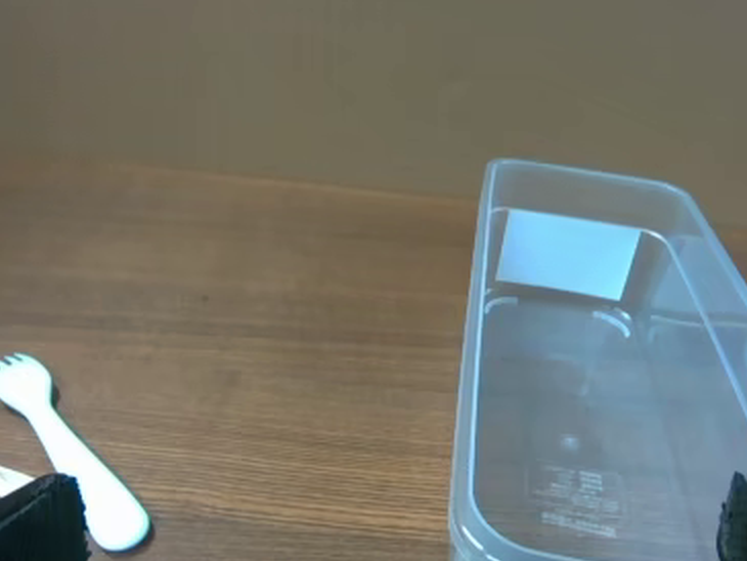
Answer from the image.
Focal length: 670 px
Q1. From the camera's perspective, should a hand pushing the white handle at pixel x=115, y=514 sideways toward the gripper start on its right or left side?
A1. left

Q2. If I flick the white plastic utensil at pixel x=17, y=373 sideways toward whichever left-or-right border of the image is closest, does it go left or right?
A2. left

